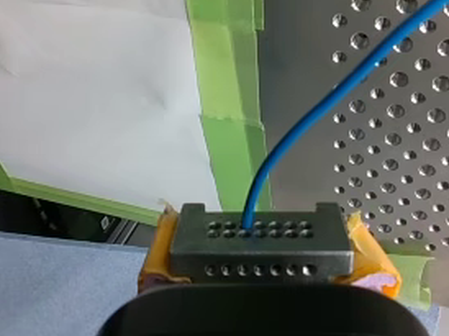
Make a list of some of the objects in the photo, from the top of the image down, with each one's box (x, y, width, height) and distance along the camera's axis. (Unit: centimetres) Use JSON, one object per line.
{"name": "green masking tape", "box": [202, 116, 68, 95], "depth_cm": 33.5}
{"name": "green masking tape", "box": [388, 254, 45, 56], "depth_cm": 35.2}

